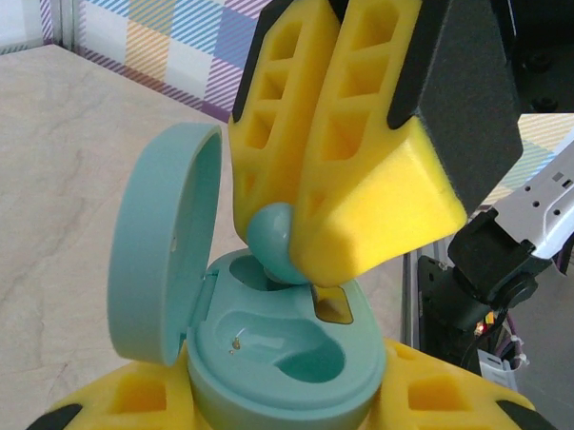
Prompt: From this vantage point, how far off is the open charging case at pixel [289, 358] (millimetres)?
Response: 74

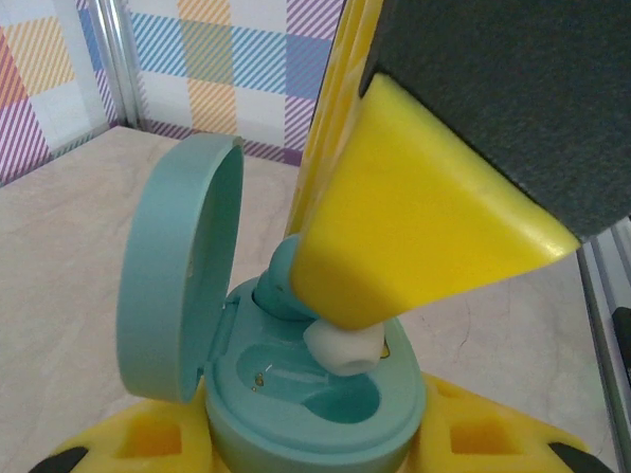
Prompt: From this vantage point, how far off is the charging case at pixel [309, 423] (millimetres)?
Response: 59

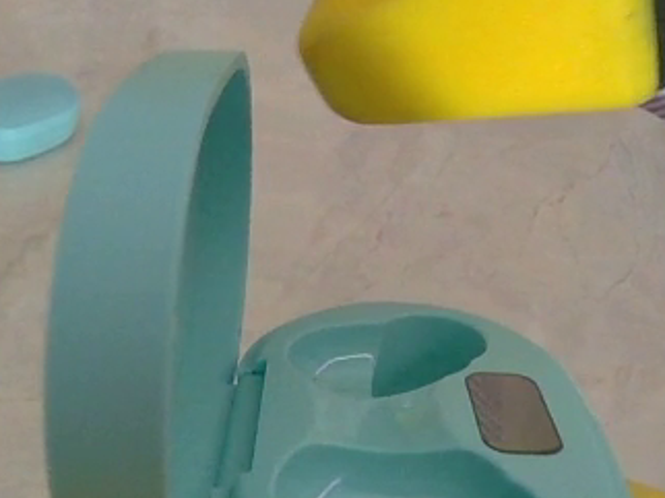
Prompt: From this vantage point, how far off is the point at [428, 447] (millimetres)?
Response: 78

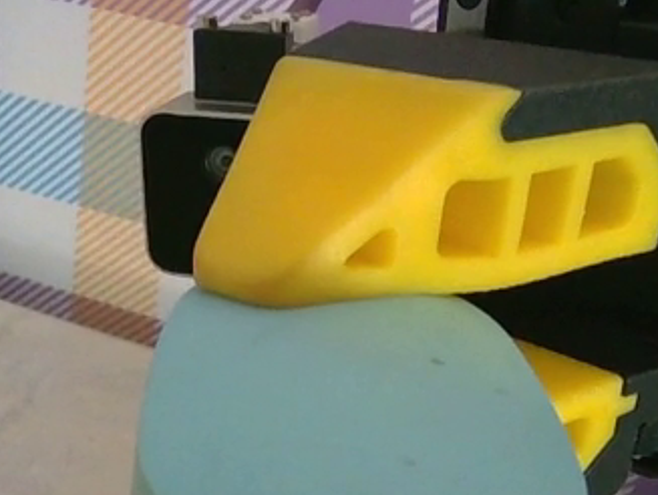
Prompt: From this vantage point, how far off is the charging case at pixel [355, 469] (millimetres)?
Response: 63

